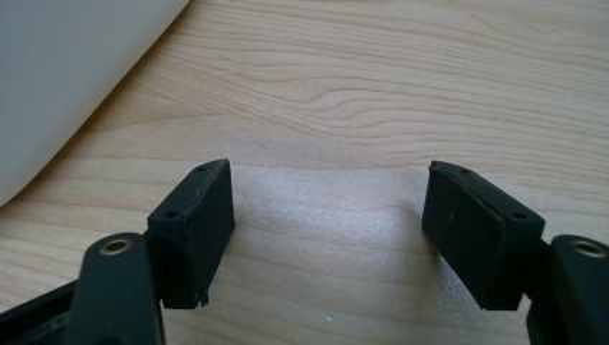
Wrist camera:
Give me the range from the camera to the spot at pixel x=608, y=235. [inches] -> 4.1
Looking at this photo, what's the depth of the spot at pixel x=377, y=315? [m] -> 0.091
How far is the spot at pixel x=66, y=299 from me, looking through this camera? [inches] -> 2.4
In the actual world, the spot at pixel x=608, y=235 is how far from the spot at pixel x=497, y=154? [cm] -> 4.2
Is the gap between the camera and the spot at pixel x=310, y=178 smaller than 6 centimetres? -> no
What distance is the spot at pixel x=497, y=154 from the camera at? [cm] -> 11.9
